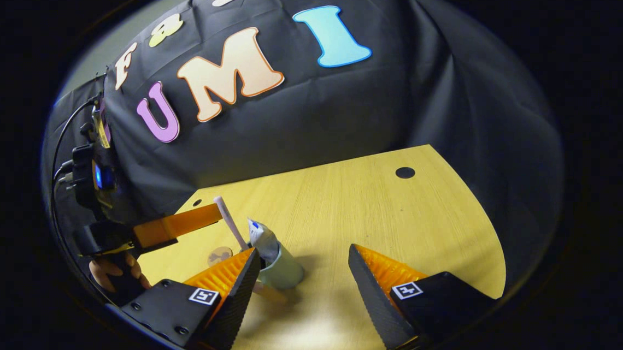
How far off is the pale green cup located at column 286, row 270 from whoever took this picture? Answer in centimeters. 23.1
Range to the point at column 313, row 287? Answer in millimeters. 245
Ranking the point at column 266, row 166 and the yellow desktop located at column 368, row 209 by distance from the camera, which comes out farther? point at column 266, row 166
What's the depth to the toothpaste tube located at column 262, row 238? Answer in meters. 0.210
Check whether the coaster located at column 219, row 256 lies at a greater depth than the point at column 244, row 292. yep
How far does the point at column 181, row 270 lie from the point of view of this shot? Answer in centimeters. 33.3
